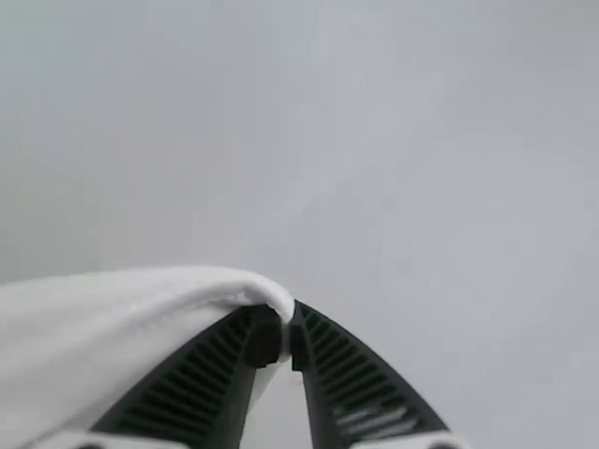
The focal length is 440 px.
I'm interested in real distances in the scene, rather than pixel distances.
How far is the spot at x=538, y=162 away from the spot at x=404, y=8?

14.7 cm.

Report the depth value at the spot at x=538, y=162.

31.7 cm.

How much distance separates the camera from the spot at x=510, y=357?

29.9 cm.

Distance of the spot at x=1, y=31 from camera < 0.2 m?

No.

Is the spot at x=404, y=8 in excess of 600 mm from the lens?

No.

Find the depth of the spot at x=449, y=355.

29.3 cm.

